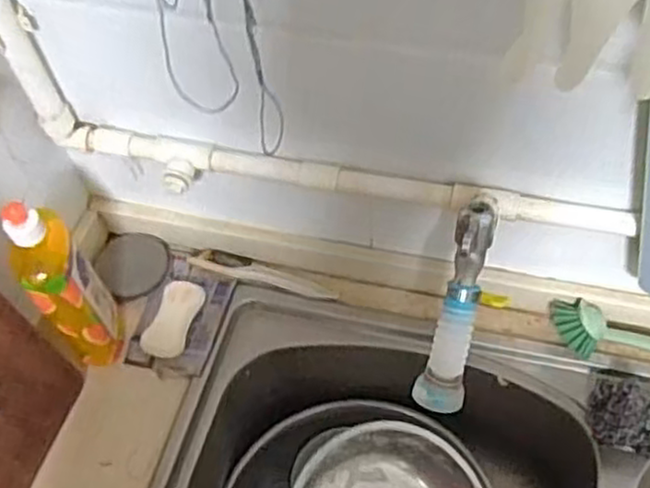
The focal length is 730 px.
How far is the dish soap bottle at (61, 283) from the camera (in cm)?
67.9
